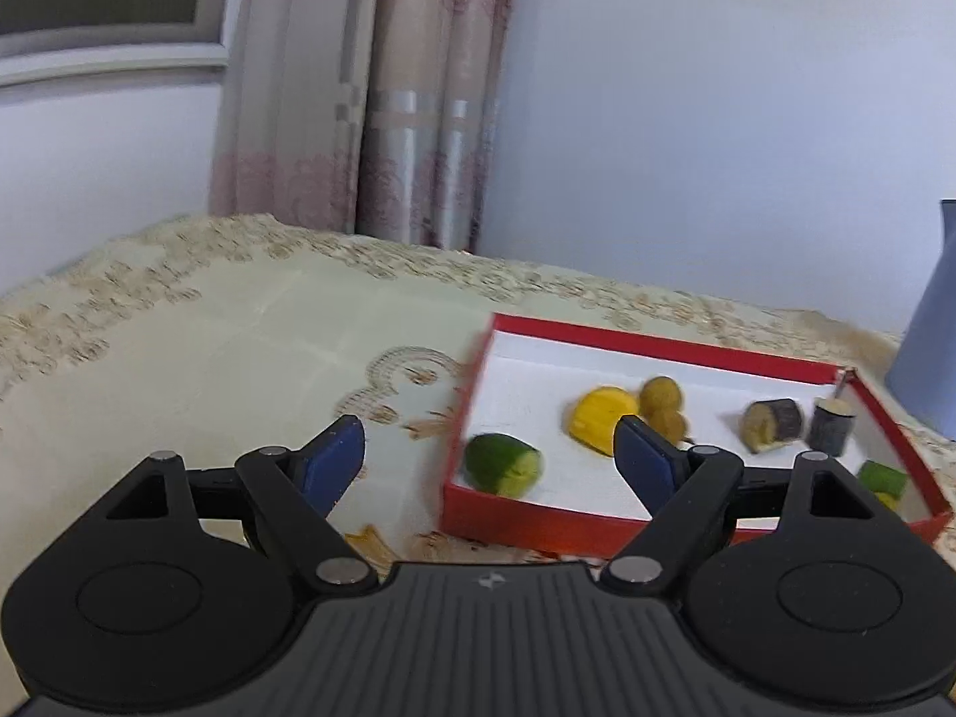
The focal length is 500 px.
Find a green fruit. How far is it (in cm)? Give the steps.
Location: (500, 464)
Edge pixels: (464, 455), (540, 474)
Size in pixels = sqrt((540 - 464)^2 + (474 - 455)^2) = 78 px
Physical size ≈ 3.9 cm
Distance = focal length * physical size / size in pixels = 500 * 3.9 / 78 = 25.0 cm
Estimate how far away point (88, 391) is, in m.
0.25
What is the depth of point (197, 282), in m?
0.42
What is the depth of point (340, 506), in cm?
22.5
